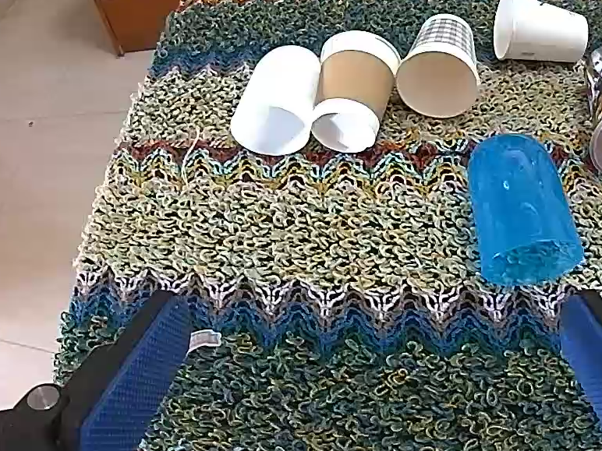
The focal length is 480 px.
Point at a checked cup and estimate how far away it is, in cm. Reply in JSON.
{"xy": [438, 66], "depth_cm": 39.1}
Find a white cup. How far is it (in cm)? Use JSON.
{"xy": [276, 100], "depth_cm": 38.2}
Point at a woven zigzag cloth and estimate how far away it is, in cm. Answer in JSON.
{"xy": [338, 211], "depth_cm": 37.5}
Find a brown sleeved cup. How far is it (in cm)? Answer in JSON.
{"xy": [352, 93], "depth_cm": 38.4}
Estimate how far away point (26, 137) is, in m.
1.322
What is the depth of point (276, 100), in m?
0.383
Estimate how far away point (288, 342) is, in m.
0.313
